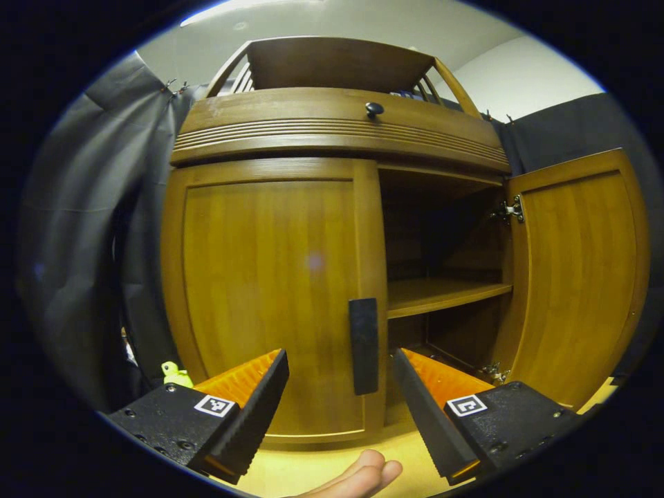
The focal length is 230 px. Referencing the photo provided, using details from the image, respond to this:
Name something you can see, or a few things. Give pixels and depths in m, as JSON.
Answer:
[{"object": "shelf", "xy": [447, 294], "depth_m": 0.305}]

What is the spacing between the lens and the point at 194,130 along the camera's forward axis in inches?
8.64

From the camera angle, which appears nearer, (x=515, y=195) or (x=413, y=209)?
(x=515, y=195)

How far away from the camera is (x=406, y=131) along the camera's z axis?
26.0 centimetres

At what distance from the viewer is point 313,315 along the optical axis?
0.241 meters

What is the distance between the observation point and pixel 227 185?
229 millimetres

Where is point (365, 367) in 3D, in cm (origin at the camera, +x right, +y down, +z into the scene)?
(3.6, 14.9, 21.0)

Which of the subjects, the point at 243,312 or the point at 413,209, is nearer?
the point at 243,312

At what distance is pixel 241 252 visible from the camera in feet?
0.756

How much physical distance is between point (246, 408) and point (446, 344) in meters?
0.612

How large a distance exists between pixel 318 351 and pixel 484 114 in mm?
1448

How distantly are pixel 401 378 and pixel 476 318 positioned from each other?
15.88 inches

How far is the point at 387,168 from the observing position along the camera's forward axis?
26.8cm

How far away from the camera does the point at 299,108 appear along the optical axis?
24.3cm

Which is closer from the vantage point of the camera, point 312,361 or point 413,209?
point 312,361

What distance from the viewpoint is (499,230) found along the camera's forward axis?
32.1 centimetres

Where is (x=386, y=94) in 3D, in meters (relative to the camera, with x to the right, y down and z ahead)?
(0.085, -0.286, 0.267)

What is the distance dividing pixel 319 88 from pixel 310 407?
0.529 metres
